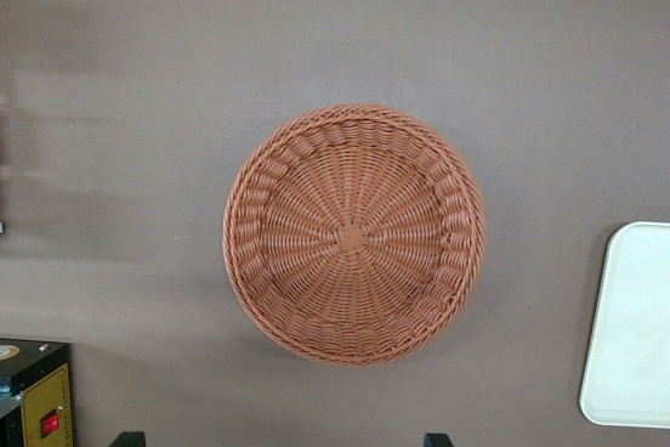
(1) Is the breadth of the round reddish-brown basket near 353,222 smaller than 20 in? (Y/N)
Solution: Y
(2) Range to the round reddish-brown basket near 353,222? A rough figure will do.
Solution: approx. 22 in
